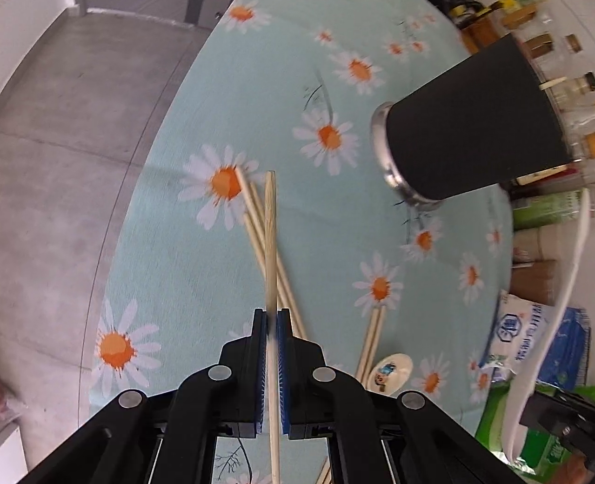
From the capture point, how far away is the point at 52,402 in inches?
26.48

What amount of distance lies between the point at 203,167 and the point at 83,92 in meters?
1.227

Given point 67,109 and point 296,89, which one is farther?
point 67,109

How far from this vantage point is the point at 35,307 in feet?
2.323

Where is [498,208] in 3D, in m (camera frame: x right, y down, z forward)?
(0.304, -0.051, 0.353)

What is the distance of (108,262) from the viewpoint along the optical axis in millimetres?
867

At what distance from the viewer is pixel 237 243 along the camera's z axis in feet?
0.611

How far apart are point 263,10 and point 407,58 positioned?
201 millimetres

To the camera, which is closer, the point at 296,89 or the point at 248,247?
the point at 248,247

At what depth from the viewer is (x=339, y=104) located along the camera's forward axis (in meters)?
0.240

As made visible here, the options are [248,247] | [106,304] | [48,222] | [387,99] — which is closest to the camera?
[106,304]

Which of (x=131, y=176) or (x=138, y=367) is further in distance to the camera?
(x=131, y=176)

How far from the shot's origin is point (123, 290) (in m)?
0.151

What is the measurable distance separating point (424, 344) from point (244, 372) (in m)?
0.229

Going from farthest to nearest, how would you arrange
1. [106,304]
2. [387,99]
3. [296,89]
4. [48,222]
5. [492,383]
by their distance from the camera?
[48,222]
[492,383]
[387,99]
[296,89]
[106,304]

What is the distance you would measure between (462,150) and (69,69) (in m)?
1.494

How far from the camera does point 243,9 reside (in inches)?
8.34

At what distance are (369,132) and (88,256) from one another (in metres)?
1.015

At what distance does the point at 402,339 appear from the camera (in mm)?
239

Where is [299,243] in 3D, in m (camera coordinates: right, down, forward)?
(0.002, 0.001, 0.206)

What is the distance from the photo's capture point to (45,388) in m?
0.671

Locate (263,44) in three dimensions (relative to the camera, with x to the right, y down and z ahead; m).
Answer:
(-0.027, -0.179, 0.215)

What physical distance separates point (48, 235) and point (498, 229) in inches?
50.33
